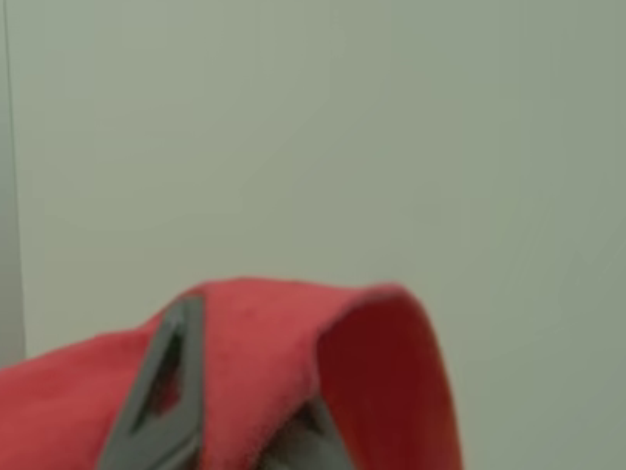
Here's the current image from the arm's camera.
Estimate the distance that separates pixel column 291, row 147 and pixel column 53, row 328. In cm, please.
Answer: 19.3cm
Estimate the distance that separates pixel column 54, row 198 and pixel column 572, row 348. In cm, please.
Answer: 33.8cm
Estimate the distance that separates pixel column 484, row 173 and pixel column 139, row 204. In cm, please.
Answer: 21.5cm
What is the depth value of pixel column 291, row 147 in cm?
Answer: 48.6cm
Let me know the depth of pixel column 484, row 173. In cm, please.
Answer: 49.3cm
